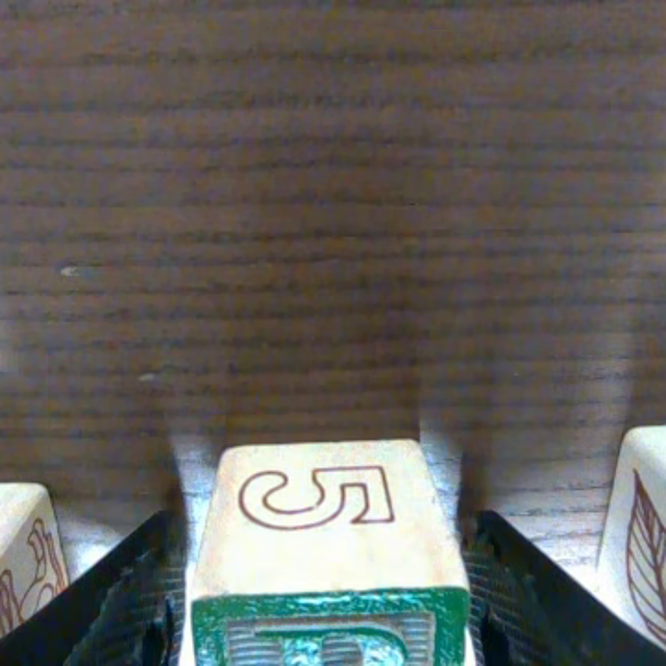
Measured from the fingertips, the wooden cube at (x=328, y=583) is 3.3 cm away.
